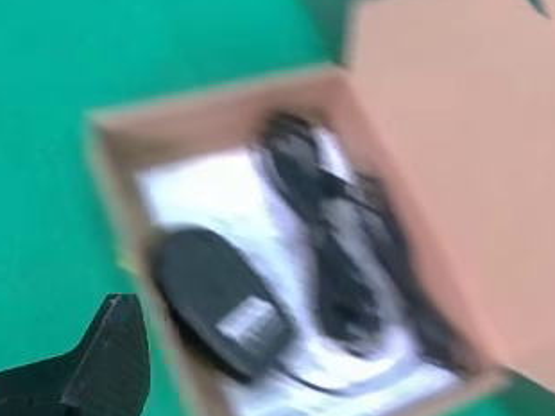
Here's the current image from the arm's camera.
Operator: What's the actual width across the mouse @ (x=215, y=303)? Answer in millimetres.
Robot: 60
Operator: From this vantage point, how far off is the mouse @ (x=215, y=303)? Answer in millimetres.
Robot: 471
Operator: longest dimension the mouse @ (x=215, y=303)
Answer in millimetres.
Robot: 108
